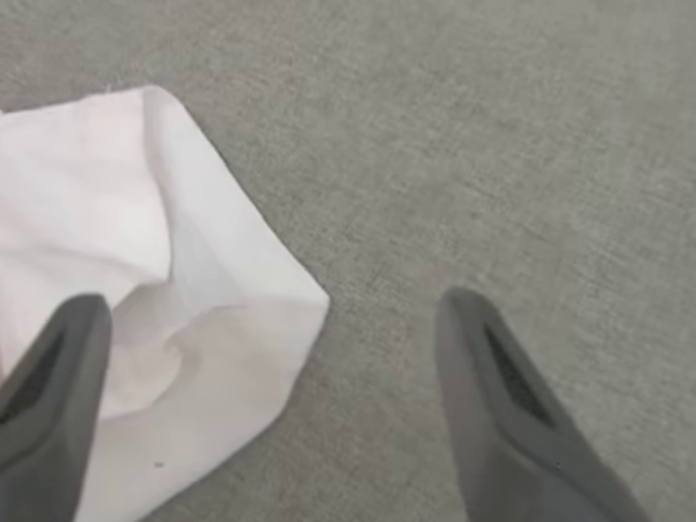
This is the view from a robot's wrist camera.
How far off is the spot at pixel 559,139 from whoever took this picture, in millimeters? 237
How far back from the lens is the spot at pixel 555,111, in millimeters? 242
I'd like to know the distance between the spot at pixel 555,111 and the spot at pixel 463,193. Report lengths in millimeters. 43
For the log: distance between the spot at pixel 566,145 and the spot at pixel 470,15, in millimeters? 56
Along the viewing direction, how far away is the spot at pixel 470,15, in millimeters? 259
Could you tell me how far apart the spot at pixel 556,59 and the spot at pixel 449,124 really are, in millimeters? 46
